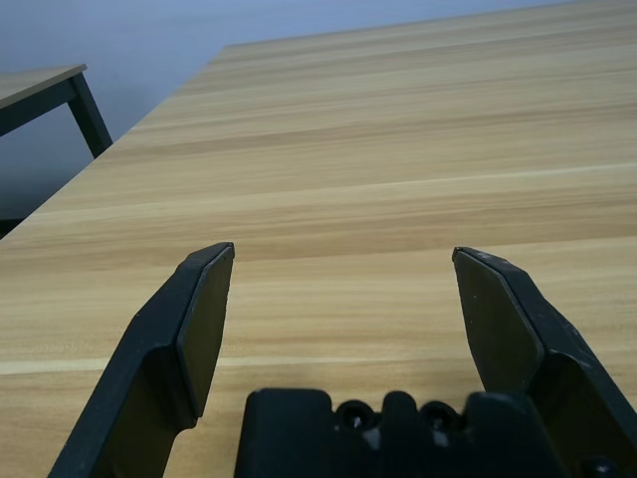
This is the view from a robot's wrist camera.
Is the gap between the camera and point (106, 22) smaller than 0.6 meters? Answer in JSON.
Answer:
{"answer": false}
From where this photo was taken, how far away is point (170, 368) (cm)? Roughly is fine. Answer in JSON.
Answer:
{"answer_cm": 8}
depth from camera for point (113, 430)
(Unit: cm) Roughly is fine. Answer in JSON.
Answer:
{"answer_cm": 6}
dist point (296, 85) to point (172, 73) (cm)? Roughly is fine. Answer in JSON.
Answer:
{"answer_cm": 68}
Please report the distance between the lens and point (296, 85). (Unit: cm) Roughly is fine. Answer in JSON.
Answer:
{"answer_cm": 59}
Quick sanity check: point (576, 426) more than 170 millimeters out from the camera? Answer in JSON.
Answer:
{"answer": false}
